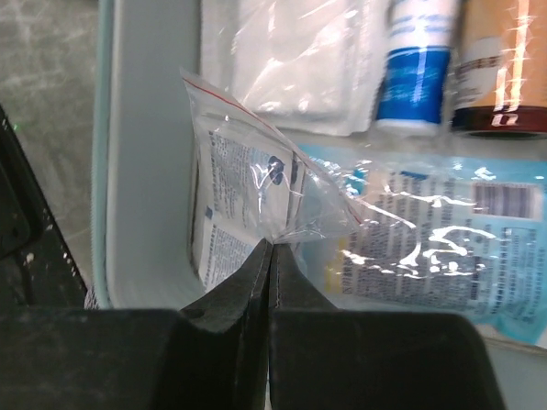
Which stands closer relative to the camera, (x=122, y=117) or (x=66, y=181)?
(x=122, y=117)

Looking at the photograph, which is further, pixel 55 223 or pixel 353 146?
pixel 55 223

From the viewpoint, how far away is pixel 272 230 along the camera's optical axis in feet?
0.472

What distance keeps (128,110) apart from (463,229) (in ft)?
0.559

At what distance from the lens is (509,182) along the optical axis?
0.172m

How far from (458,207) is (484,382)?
0.549ft

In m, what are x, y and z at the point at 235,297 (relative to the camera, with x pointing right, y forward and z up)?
(-0.009, 0.087, -0.022)

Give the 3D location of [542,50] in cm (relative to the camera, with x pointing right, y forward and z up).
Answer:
(10.6, 13.6, 6.1)

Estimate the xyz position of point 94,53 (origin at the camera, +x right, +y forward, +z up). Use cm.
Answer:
(-12.6, 25.6, 10.7)

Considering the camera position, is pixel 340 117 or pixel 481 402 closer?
pixel 481 402

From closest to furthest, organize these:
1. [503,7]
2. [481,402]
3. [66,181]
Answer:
[481,402], [503,7], [66,181]

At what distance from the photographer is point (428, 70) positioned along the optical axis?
6.30 inches

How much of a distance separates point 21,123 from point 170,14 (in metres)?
0.174

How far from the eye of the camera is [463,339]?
31mm

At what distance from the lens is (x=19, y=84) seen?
27.8cm

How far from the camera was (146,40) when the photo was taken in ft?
0.561

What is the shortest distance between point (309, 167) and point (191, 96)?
0.196 feet

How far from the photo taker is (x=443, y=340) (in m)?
0.031

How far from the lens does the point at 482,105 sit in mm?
148

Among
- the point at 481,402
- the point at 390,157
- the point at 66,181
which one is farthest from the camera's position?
the point at 66,181

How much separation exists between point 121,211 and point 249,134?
7.4 centimetres

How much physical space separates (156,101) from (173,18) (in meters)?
0.045

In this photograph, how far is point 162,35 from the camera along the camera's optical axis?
7.17 inches
